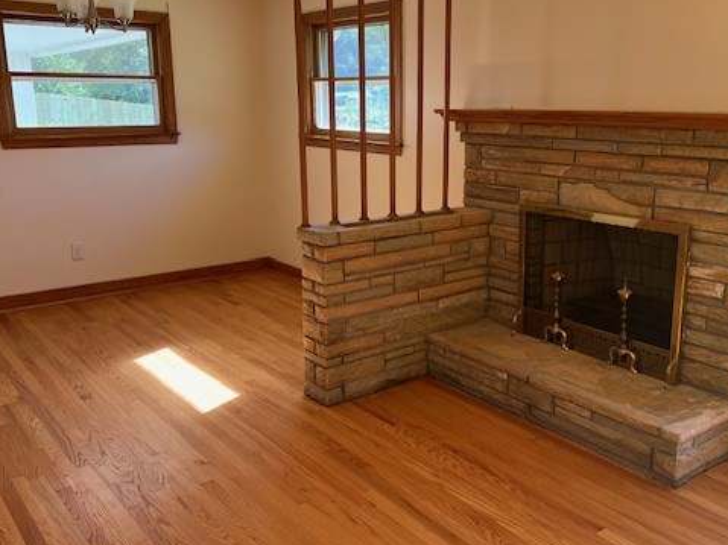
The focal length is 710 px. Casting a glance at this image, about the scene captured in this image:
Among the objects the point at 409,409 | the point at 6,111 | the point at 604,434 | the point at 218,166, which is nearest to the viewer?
the point at 604,434

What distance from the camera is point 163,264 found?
5577 mm

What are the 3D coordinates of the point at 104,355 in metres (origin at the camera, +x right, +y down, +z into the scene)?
(-1.45, 0.47, 4.07)

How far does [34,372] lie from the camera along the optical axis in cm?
384

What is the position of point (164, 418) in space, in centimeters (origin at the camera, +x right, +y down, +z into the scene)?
(-89, 66, 327)

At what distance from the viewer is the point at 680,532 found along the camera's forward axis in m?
2.30

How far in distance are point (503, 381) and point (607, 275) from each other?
753mm

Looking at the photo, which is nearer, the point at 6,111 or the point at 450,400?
the point at 450,400

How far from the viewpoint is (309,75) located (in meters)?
5.11

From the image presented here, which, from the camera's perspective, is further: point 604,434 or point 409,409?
point 409,409

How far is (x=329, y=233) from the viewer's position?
3.19 metres

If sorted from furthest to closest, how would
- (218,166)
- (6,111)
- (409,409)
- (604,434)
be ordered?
(218,166)
(6,111)
(409,409)
(604,434)

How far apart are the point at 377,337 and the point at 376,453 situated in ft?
2.26

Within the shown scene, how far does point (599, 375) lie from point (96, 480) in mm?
2060

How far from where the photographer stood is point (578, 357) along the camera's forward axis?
3232mm

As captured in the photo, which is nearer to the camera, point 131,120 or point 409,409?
point 409,409

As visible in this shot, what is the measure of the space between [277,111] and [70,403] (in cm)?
298

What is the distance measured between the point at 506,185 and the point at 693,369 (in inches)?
49.5

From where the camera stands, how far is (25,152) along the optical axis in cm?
484

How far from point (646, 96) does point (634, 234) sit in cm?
62

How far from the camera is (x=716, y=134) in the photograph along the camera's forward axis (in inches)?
102

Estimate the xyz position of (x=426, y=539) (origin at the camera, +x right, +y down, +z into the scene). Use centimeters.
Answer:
(20, 87, 232)

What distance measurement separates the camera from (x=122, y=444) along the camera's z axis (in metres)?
3.04
